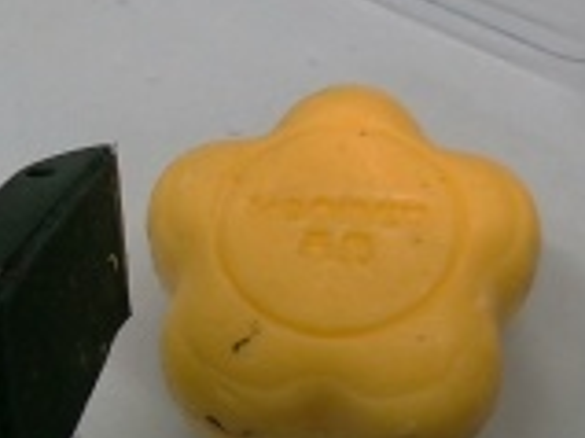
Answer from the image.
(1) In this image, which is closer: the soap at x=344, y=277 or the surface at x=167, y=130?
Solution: The soap at x=344, y=277.
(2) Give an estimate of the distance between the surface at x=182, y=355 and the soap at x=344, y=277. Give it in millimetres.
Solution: 25 mm.
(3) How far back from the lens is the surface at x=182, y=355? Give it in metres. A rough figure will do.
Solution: 0.12 m.
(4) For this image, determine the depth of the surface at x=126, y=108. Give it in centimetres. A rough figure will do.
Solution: 18 cm.
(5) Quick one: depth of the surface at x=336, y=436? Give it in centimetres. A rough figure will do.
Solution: 12 cm.
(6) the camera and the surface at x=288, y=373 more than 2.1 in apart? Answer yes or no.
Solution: Yes.
